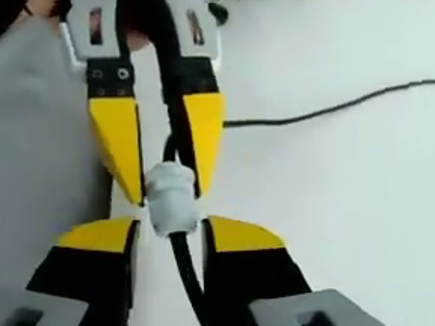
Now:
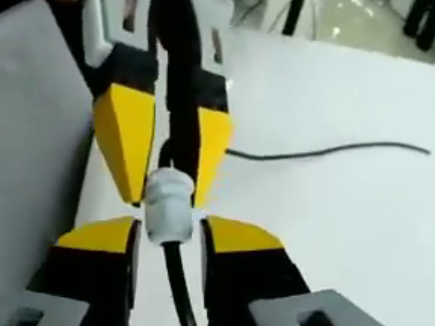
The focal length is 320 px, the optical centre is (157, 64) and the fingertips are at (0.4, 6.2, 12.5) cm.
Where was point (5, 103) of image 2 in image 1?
[23, 118]
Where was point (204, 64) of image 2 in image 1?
[183, 50]
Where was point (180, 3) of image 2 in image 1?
out of view
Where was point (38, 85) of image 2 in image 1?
[53, 93]
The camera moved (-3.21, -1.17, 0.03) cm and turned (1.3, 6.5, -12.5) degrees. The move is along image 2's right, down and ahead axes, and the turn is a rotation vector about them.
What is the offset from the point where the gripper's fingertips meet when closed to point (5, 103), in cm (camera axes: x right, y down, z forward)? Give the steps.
In image 1: (23, 118)
Lens distortion: significant, but it mostly cancels in the depth
Without the rotation = (23, 118) rotated by (-1.3, -6.5, 12.5) degrees = (-32, 93)
Shift in x = -32 - 5 = -37 px
Pixels from centre = -32 - 157 = -189 px
Depth = (focal length * move right - pixels from centre * move ahead) / shift = (320 * (-3.21) - (-189) * 0.03) / (-37) = (-1027.2 - (-5.67)) / (-37) = -1021.53 / (-37) = 27.6 cm
Right of the camera ≈ -14.4 cm
Down from the camera ≈ 3.7 cm
Offset = (right, down, depth) - fingertips = (-14.4, 3.7, 27.6) - (0.4, 6.2, 12.5) = (-14.8, -2.5, 15.1) cm
Between the fingers? no
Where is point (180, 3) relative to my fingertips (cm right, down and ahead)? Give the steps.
In image 1: out of view, so can't triangulate
Estimated depth ≈ 18.1 cm
Right of the camera = (x - centre x) * depth / focal length = (180 - 157) * 18.1 / 320 = 1.3 cm
Down from the camera = (y - centre y) * depth / focal length = (3 - 64) * 18.1 / 320 = -3.5 cm
Offset = (right, down, depth) - fingertips = (1.3, -3.5, 18.1) - (0.4, 6.2, 12.5) = (0.9, -9.7, 5.6) cm
Between the fingers? no
